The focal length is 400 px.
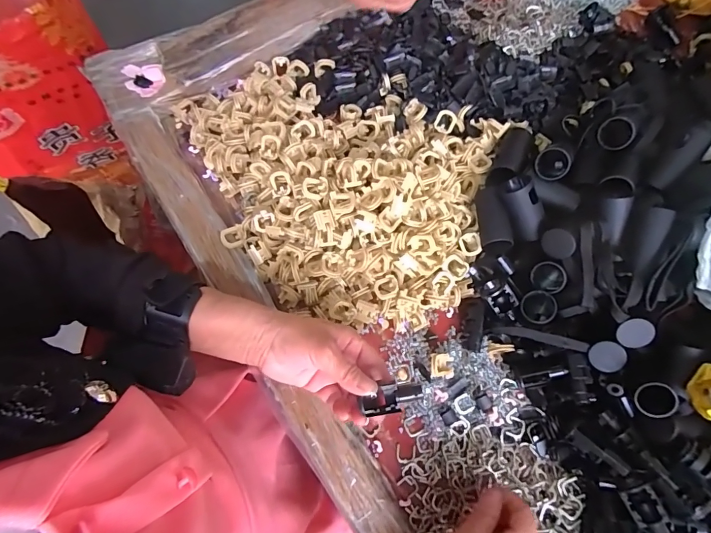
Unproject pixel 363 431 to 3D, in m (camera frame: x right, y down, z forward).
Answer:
(0.008, 0.165, 0.400)

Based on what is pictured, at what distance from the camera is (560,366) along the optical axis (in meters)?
0.39

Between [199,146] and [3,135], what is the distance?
48.9 cm

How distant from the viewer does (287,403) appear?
0.39m

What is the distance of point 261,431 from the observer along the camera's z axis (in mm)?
410

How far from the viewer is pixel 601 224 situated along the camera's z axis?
36.6 cm

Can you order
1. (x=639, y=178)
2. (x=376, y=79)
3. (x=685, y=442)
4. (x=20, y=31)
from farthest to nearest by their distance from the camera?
1. (x=20, y=31)
2. (x=376, y=79)
3. (x=639, y=178)
4. (x=685, y=442)

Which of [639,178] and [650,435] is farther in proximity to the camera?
[639,178]

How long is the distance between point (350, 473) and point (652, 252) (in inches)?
13.22

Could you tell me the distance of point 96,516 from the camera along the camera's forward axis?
0.626 feet

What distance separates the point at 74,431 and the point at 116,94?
15.65 inches

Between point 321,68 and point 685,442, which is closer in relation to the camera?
point 685,442

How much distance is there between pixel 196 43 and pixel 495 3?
0.38 m

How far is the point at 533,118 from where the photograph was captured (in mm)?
448

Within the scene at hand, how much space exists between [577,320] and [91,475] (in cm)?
40.6

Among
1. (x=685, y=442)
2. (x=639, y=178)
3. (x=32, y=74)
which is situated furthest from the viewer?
(x=32, y=74)

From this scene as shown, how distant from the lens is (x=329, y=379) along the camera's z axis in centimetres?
35.7

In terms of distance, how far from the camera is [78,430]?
21.3cm

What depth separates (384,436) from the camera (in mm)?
402

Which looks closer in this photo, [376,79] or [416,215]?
[416,215]

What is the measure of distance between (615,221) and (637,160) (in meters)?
0.09

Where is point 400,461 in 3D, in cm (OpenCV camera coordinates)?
(4.4, 19.3, 39.6)

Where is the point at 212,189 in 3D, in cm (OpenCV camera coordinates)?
(-16.3, -8.8, 45.6)
